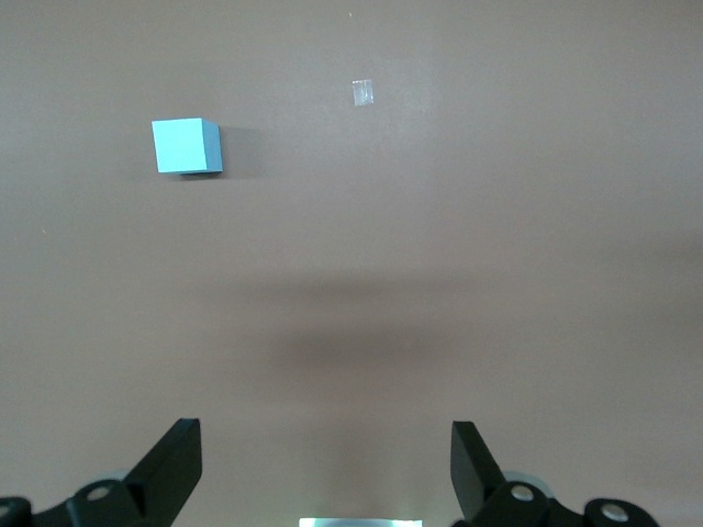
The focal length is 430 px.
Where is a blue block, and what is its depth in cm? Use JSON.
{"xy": [187, 143], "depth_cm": 49.8}
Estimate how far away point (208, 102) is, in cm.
53.9
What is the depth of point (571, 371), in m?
0.61
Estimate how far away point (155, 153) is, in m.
0.55
